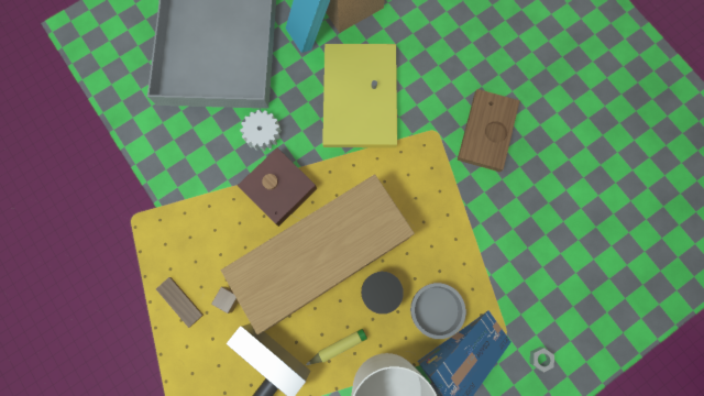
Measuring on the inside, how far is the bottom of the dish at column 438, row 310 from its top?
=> 0.020 meters
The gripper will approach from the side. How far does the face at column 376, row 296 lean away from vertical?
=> 90 degrees
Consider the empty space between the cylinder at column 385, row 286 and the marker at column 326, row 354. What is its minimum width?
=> 0.026 meters
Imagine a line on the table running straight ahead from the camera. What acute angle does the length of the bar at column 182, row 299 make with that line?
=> 42 degrees
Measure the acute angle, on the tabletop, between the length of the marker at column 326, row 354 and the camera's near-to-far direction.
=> 65 degrees
